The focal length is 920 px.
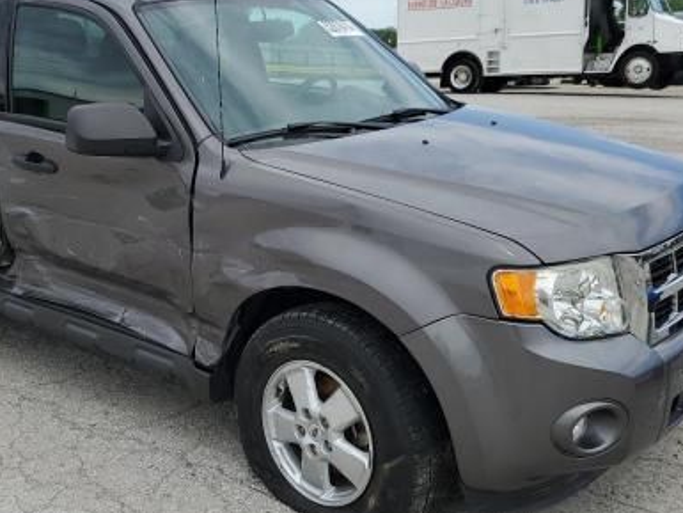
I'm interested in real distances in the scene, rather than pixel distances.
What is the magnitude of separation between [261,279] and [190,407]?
1234mm

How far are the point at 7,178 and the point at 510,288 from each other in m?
2.24

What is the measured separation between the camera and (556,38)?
72.9ft

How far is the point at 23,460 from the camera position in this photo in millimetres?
3482

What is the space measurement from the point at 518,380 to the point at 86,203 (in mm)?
1811

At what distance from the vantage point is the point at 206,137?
10.4 feet

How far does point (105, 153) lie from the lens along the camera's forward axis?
3105 millimetres

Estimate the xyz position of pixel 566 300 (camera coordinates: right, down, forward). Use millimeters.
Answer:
(626, 125, 2634)

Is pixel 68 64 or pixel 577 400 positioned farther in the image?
pixel 68 64

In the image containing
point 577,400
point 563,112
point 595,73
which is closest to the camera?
point 577,400

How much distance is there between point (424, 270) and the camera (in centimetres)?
268

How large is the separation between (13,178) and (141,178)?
2.58 ft

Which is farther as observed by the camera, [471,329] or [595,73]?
[595,73]

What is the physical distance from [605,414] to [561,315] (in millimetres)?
319

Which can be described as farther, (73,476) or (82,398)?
(82,398)

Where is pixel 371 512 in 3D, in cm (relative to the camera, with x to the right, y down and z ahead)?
(10, 81, 292)

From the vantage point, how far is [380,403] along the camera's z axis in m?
2.77

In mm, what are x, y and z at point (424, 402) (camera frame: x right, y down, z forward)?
(250, 440, 2803)

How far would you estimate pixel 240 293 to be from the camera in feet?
10.1

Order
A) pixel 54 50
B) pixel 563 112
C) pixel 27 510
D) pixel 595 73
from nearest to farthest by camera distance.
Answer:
pixel 27 510 → pixel 54 50 → pixel 563 112 → pixel 595 73

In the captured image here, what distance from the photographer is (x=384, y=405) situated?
2767 mm

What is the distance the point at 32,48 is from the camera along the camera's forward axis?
3752 mm

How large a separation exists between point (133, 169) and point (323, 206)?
840 millimetres
